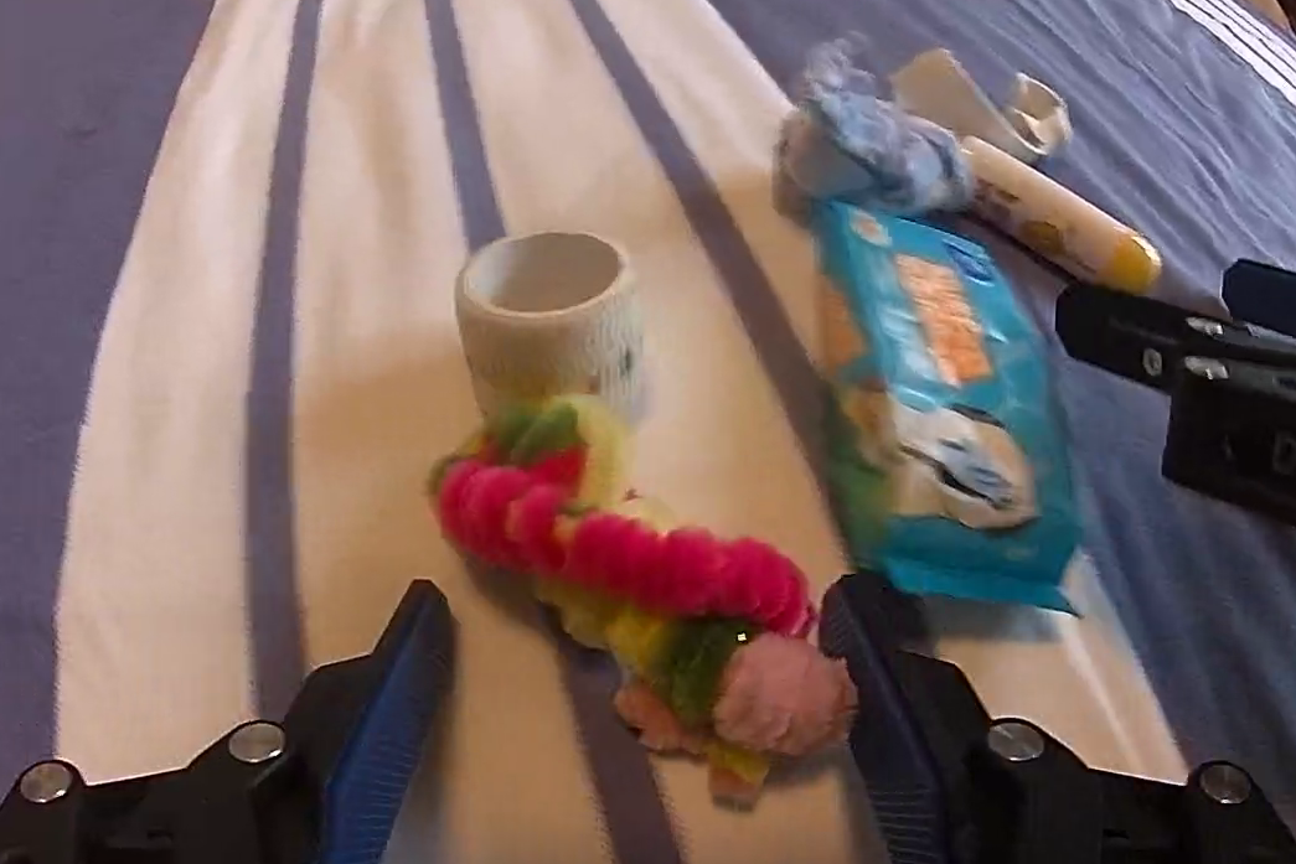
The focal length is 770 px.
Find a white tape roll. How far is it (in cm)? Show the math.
Position in the image: (550, 329)
Edges: (459, 329), (641, 329)
Size in the image = 641 − 459 = 182 px
Actual size ≈ 3.1 cm
Distance from the camera = focal length × actual size / size in the image = 770 × 3.1 / 182 = 13.1 cm
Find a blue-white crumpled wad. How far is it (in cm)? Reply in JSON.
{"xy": [868, 148], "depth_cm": 15.7}
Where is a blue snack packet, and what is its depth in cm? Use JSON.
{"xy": [935, 419], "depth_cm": 12.5}
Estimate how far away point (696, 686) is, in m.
0.10
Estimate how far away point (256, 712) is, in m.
0.10
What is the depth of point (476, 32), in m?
0.24
